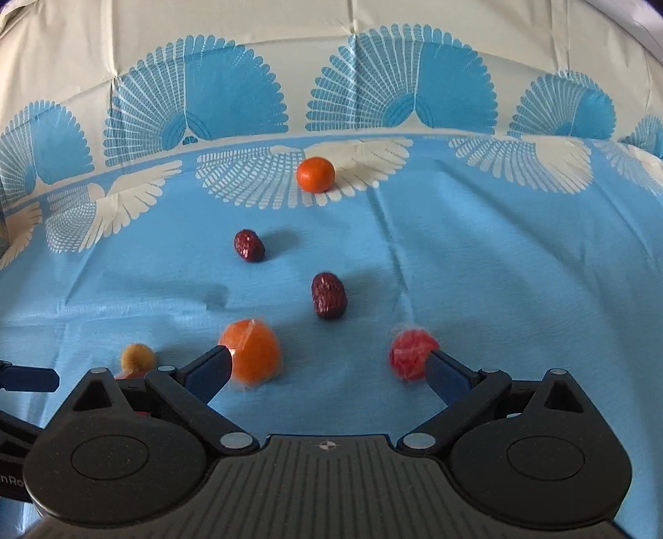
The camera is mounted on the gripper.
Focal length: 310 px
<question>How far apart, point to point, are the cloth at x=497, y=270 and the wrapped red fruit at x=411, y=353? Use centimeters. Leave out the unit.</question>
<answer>11.0</answer>
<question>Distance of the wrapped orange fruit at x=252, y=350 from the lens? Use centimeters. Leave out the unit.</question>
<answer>16.5</answer>
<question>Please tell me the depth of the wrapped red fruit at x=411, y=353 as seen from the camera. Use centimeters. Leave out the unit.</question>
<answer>16.4</answer>
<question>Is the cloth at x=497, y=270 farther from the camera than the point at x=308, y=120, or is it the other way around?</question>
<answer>point at x=308, y=120</answer>
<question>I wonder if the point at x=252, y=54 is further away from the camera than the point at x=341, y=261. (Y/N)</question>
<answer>Y</answer>
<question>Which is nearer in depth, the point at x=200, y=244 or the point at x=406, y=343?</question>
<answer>point at x=406, y=343</answer>
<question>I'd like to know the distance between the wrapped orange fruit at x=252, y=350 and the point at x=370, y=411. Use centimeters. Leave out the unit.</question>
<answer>7.4</answer>
